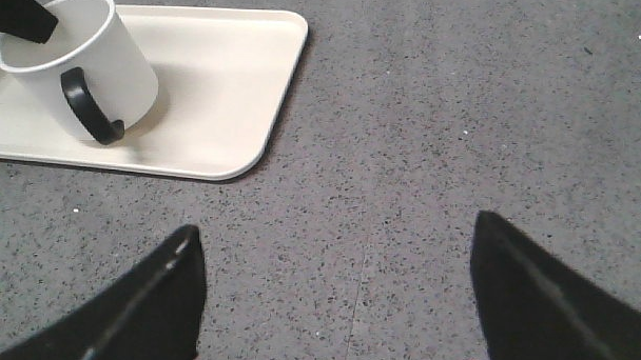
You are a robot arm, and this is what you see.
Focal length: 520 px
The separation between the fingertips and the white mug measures 32.7 centimetres.
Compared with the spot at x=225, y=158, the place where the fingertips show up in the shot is lower.
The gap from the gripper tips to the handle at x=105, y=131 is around 30.7 centimetres.
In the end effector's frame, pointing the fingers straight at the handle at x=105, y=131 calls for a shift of 16.8 centimetres left and 7.0 centimetres down.
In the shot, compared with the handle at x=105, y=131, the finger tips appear lower.
